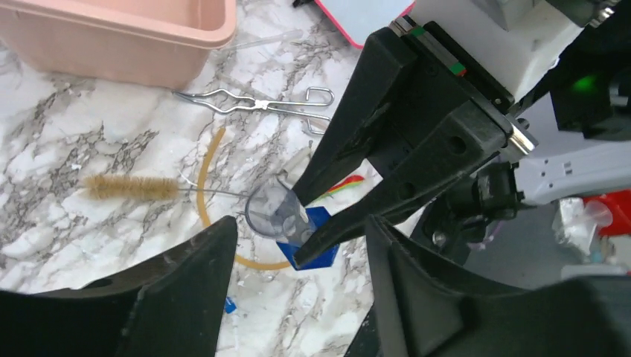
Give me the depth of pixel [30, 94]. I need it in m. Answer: 0.335 metres
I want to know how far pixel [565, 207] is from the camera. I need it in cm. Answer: 79.9 centimetres
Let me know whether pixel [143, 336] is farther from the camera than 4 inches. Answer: nope
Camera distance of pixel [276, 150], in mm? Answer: 460 millimetres
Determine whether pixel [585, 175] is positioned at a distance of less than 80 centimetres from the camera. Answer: yep
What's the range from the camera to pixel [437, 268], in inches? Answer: 3.3 inches
